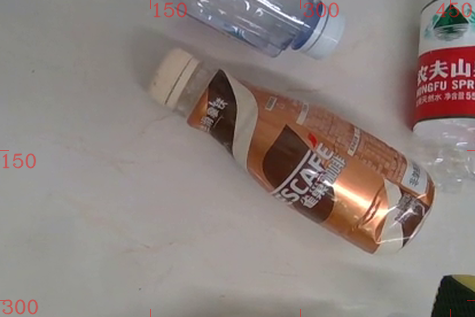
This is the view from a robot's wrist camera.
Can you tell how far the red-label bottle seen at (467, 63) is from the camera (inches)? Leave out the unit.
11.4

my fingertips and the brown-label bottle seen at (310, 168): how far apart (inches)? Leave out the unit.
5.9

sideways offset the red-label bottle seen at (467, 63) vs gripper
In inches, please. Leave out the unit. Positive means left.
-6.6

